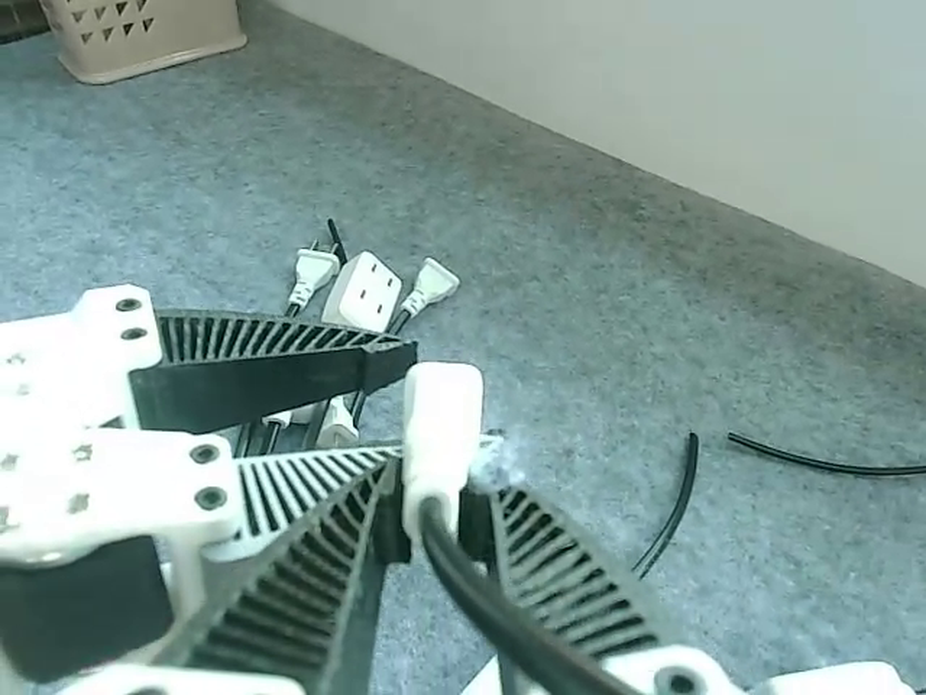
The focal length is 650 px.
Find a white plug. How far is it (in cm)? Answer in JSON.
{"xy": [442, 420], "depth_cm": 12.2}
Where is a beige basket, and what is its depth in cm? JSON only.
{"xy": [146, 29], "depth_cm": 48.3}
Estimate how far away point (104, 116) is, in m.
0.441
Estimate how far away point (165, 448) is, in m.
0.111
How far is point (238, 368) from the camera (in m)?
0.151
